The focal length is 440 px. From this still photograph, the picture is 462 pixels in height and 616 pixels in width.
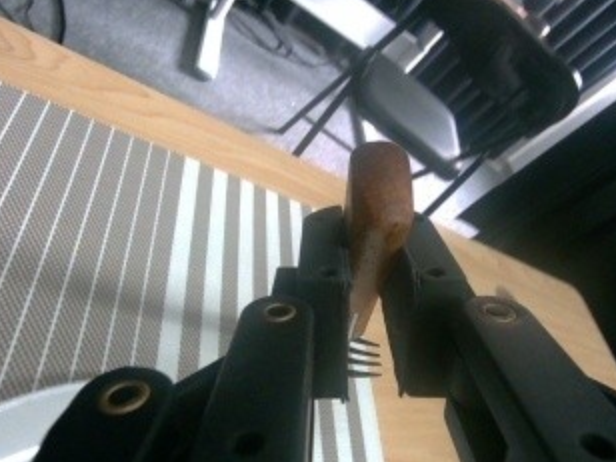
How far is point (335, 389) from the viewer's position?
0.081 metres

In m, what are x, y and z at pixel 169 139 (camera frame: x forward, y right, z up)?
(0.321, -0.102, 0.068)

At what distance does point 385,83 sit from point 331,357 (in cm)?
117.3

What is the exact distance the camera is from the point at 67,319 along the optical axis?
0.695ft

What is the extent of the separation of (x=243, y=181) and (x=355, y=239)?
0.265 m

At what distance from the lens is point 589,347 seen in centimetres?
57.0

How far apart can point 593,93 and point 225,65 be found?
216.0cm

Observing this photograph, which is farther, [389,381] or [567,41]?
[567,41]

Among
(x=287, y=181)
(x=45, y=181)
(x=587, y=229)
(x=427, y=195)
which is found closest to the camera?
(x=45, y=181)

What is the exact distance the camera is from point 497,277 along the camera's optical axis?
1.710 feet

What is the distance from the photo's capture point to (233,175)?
0.340 m

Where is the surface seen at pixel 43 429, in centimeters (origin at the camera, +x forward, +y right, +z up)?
(17.1, -10.3, -7.7)

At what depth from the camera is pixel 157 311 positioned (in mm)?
241

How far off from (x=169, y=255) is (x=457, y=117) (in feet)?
7.620

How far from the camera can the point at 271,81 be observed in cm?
170.1

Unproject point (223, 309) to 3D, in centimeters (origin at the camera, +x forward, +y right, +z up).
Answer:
(26.6, -5.1, -4.7)

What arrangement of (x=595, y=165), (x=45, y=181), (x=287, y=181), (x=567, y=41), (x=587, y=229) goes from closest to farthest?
(x=45, y=181)
(x=287, y=181)
(x=595, y=165)
(x=587, y=229)
(x=567, y=41)

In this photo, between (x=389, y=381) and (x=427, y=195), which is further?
(x=427, y=195)

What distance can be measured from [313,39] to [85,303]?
83.80 inches

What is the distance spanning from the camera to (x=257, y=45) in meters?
1.802

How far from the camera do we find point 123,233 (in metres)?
0.255

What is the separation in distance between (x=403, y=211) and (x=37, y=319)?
0.194 metres

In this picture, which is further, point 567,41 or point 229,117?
point 567,41
